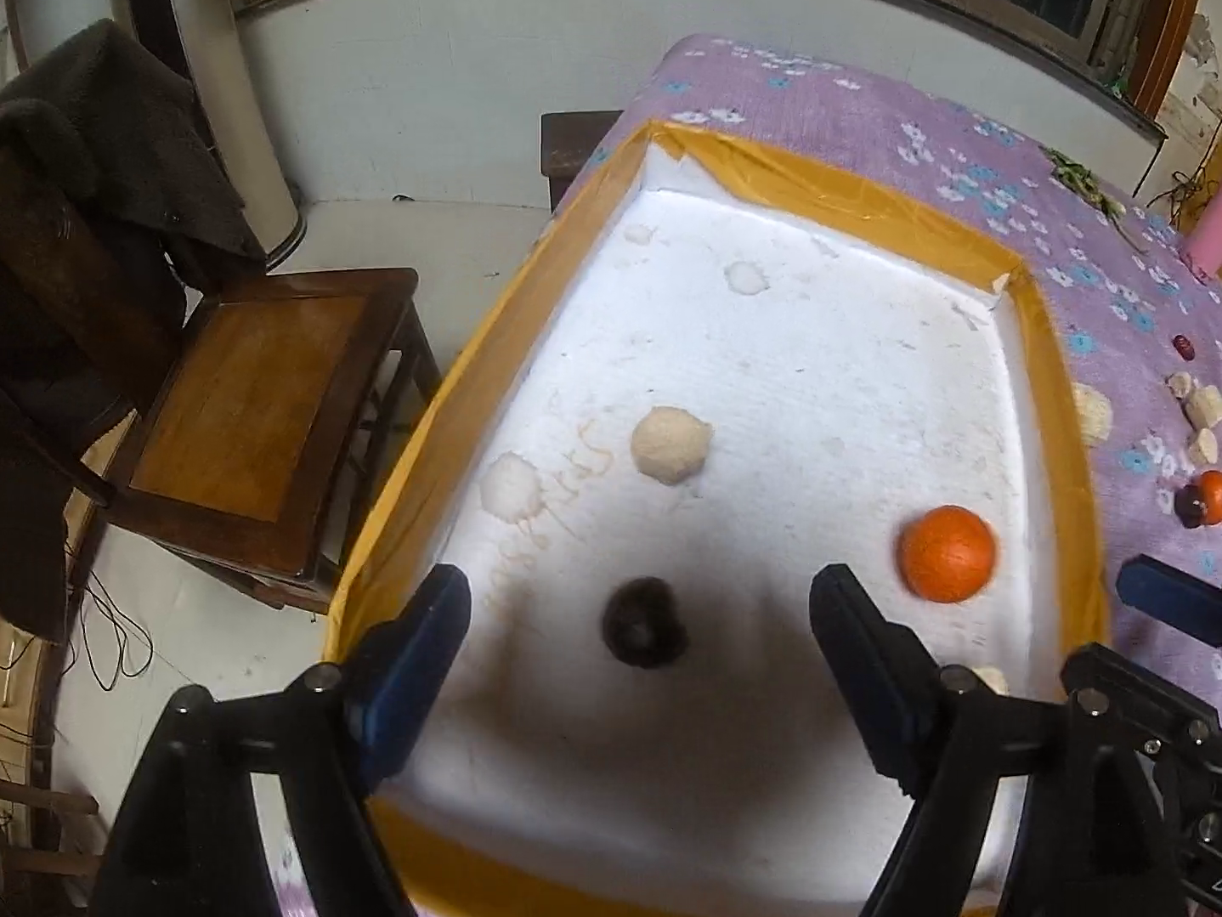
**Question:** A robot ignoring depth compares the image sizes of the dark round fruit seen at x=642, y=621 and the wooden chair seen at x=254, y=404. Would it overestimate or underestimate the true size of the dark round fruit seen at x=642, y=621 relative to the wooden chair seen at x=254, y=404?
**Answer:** overestimate

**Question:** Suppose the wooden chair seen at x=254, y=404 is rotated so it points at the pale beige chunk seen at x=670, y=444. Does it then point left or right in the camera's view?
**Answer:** right

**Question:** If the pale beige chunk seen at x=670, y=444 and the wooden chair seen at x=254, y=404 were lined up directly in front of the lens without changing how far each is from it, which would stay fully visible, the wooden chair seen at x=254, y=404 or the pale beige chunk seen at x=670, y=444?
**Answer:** the pale beige chunk

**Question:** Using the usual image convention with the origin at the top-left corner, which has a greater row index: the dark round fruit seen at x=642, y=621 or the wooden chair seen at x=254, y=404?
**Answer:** the dark round fruit

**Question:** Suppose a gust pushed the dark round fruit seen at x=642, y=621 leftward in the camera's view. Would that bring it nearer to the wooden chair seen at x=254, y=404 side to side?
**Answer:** yes

